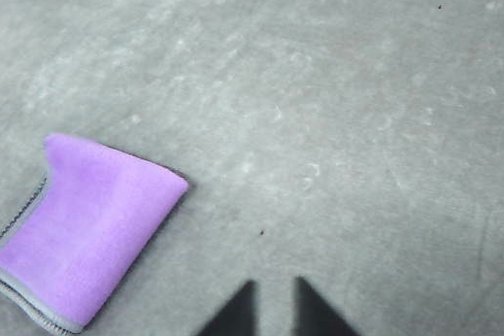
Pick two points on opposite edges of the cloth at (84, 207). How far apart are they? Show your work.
Physical span ≈ 12.6 cm
Edges: (15, 302), (125, 152)
Span in pixels = √((125 - 15)² + (302 - 152)²) = 186 px
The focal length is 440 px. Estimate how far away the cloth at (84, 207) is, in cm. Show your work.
Distance from the camera = focal length · physical span / span in pixels = 440 · 12.6 / 186 = 29.8 cm
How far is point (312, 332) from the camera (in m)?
0.092
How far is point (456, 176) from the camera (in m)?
0.278
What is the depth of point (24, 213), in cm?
35.3
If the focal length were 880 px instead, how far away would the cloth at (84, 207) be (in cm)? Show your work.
Distance from the camera = focal length · physical span / span in pixels = 880 · 12.6 / 186 = 59.6 cm
